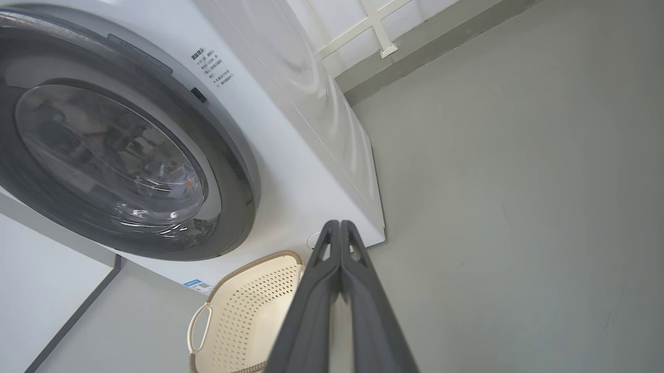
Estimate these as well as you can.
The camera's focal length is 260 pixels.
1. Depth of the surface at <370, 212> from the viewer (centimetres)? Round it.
49 cm.
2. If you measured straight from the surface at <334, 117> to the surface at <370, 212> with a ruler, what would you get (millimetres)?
207 mm.
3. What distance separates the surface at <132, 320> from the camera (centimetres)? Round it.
91 cm.
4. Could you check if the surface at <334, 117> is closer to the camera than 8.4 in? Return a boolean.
False
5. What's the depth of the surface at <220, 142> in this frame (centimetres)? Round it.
31 cm.
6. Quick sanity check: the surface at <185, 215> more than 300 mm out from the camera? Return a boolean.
True
